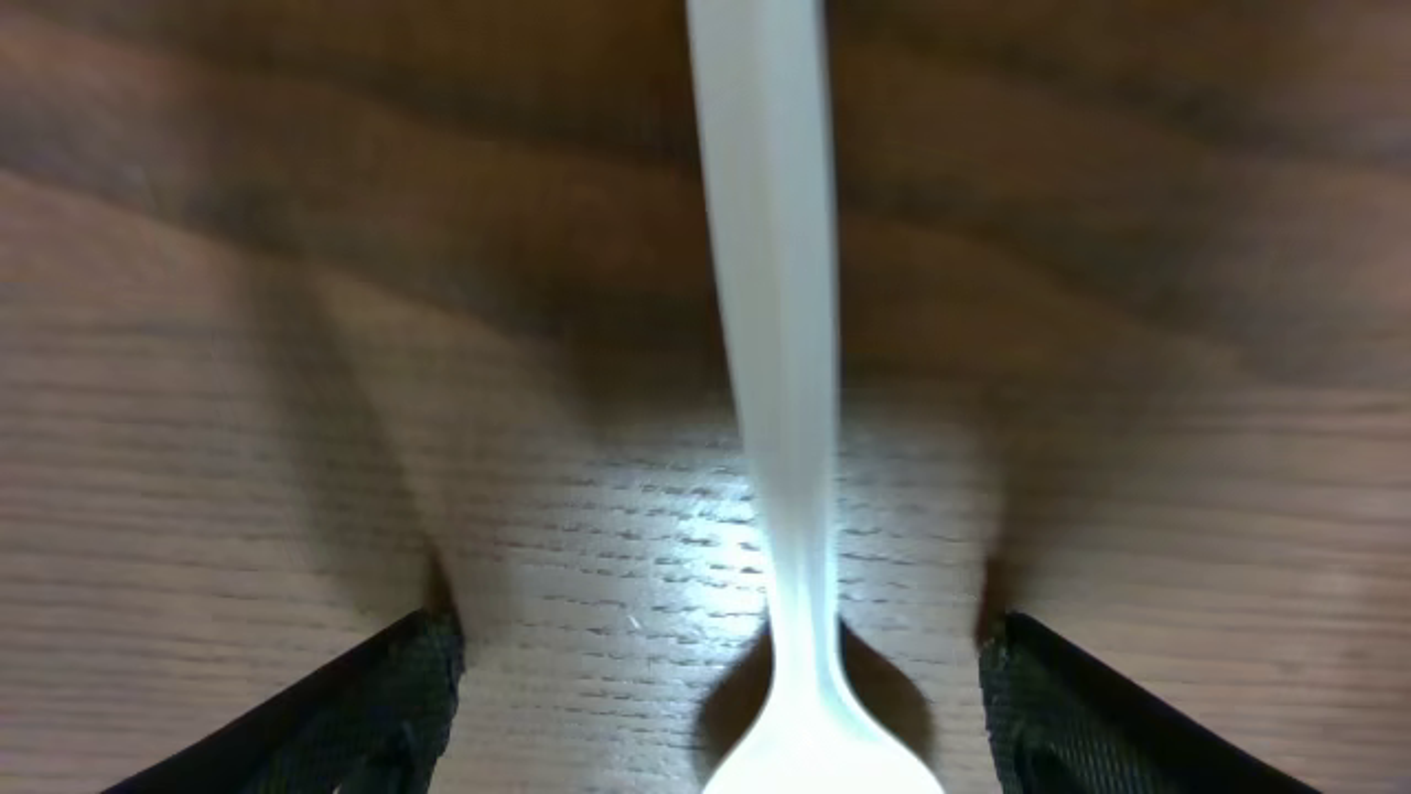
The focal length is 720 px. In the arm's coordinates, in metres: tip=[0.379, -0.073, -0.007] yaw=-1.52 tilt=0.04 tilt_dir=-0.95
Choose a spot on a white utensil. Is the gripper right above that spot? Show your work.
White utensil: pixel (816, 748)
Where the gripper would land: (702, 631)
Gap right in the image ≈ 0.015 m
Gap up in the image ≈ -0.015 m
Image right, in the arm's axes = (cos(yaw), sin(yaw)) = (cos(-1.52), sin(-1.52)) = (0.051, -0.999)
Image up, in the arm's axes = (-sin(yaw), cos(yaw)) = (0.999, 0.051)
Move = gap right · image right + gap up · image up = 0.015 · (0.051, -0.999) + (-0.015) · (0.999, 0.051) = (-0.014, -0.016) m
Target = tip + move = (0.379, -0.073) + (-0.014, -0.016) = (0.365, -0.089) m
Length of the move = √((-0.014)² + (-0.016)²) = 0.021 m
Lined up (within 0.02 m)? 0.021 ≥ 0.02, so no
